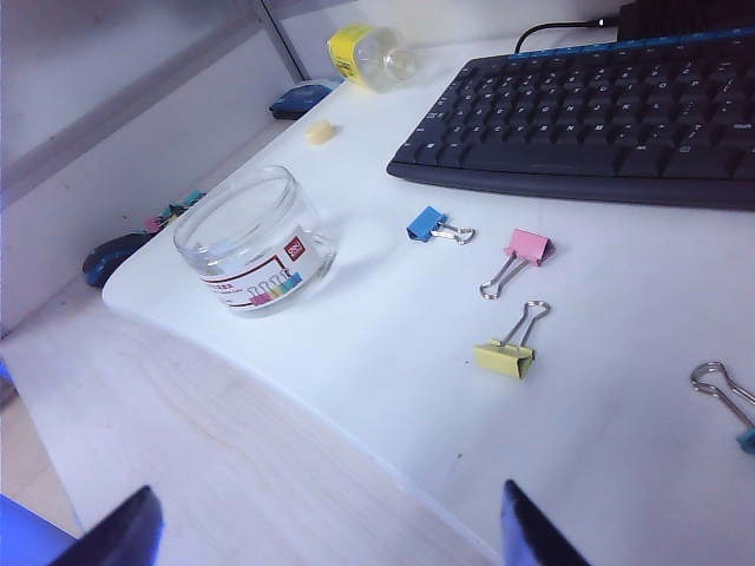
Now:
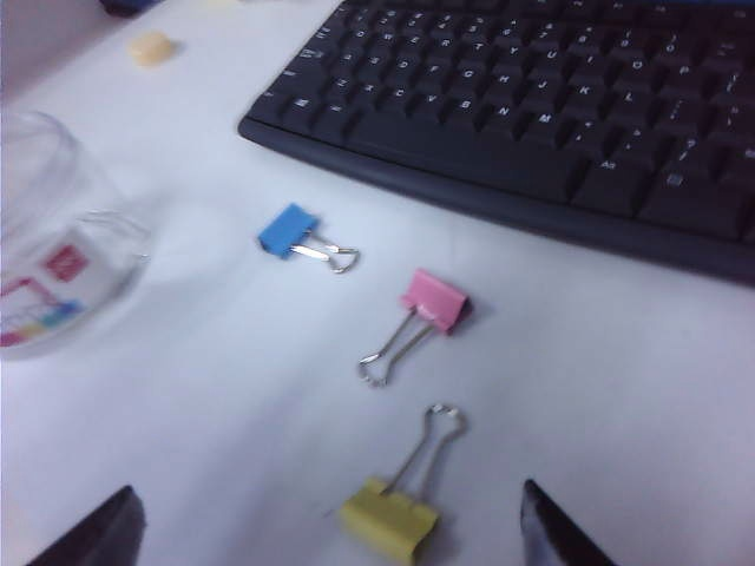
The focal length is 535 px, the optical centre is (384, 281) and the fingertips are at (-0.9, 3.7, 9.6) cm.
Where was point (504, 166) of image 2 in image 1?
[571, 160]
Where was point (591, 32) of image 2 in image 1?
[631, 70]
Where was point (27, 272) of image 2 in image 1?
[273, 253]
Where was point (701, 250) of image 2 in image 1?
[705, 189]
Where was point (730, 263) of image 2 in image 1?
[725, 194]
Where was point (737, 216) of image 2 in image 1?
[728, 164]
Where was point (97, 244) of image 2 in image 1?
[308, 241]
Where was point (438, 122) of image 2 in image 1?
[525, 141]
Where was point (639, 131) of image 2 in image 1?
[663, 125]
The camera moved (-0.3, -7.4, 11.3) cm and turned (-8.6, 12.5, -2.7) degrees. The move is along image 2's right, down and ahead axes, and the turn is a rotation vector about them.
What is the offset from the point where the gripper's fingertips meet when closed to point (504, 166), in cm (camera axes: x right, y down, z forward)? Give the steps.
In image 1: (571, 160)
Lens distortion: small
With the camera's turn undone = (571, 160) rotated by (8.6, -12.5, 2.7) degrees = (460, 87)
Parallax in y = 87 - 166 = -79 px
Pixels from centre = 87 - 281 = -194 px
Depth = (focal length · move down - pixels from centre · move ahead) / parallax = (535 · (-7.4) - (-194) · 11.3) / (-79) = (-3959 - (-2192.2)) / (-79) = -1766.8 / (-79) = 22.4 cm
Right of the camera = (x - centre x) · depth / focal length = (504 - 384) · 22.4 / 535 = 5.0 cm
Down from the camera = (y - centre y) · depth / focal length = (166 - 281) · 22.4 / 535 = -4.8 cm
Offset = (right, down, depth) - fingertips = (5.0, -4.8, 22.4) - (-0.9, 3.7, 9.6) = (5.9, -8.5, 12.8) cm
Between the fingers? no
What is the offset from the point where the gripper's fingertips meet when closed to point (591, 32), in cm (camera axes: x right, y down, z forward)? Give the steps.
In image 1: (631, 70)
Lens distortion: small
With the camera's turn undone = (631, 70) rotated by (8.6, -12.5, 2.7) degrees = (523, 1)
Parallax in x = 523 - 591 = -68 px
Pixels from centre = 523 - 384 = 139 px
Depth = (focal length · move right - pixels from centre · move ahead) / parallax = (535 · (-0.3) - 139 · 11.3) / (-68) = (-160.5 - 1570.7) / (-68) = -1731.2 / (-68) = 25.5 cm
Right of the camera = (x - centre x) · depth / focal length = (591 - 384) · 25.5 / 535 = 9.9 cm
Down from the camera = (y - centre y) · depth / focal length = (32 - 281) · 25.5 / 535 = -11.9 cm
Offset = (right, down, depth) - fingertips = (9.9, -11.9, 25.5) - (-0.9, 3.7, 9.6) = (10.8, -15.6, 15.9) cm
Between the fingers? no
